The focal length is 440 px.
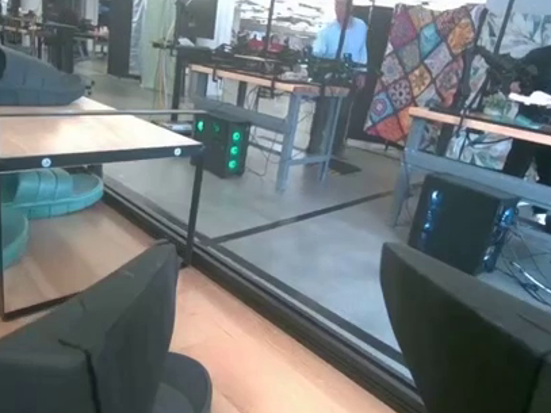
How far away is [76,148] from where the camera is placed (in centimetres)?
35.7

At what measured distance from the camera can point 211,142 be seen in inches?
136.02

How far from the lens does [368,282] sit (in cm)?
231.8

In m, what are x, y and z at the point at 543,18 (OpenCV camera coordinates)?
(2.169, -1.535, 3.729)

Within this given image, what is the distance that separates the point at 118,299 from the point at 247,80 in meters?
3.327

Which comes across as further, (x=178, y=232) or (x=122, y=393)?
(x=178, y=232)

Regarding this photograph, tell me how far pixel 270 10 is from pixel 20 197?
3599 millimetres

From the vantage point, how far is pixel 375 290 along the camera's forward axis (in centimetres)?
225.6

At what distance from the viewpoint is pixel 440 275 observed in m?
0.087

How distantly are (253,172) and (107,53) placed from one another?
1678mm

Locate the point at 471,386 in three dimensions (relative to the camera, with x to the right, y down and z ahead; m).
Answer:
(0.032, 0.029, 0.076)

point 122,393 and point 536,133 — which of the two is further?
point 536,133

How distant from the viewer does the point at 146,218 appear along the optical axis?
22.61 inches

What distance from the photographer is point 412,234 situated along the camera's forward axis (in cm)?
281.6

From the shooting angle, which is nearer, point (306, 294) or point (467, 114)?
point (306, 294)

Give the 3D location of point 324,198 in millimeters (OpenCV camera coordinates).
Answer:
(363, -65, 3426)

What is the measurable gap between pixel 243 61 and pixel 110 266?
10.482ft

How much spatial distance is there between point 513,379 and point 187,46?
3.664 m

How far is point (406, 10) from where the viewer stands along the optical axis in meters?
5.009

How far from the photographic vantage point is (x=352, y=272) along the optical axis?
2378mm

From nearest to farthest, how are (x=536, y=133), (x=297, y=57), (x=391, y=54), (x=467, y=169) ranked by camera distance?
(x=536, y=133) → (x=467, y=169) → (x=297, y=57) → (x=391, y=54)

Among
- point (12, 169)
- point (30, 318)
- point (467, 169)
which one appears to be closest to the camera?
point (12, 169)

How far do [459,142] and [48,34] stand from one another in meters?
3.394
